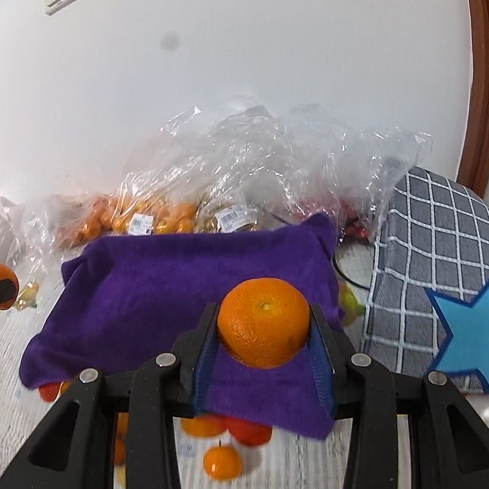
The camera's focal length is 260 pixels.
grip width for the orange near x=263, y=316 (mm) = 37
the orange near x=263, y=316 camera range (mm) = 96
the blue star near x=476, y=323 to the purple towel near x=134, y=293 straight line (mm) = 421
the purple towel or the blue star in front = blue star
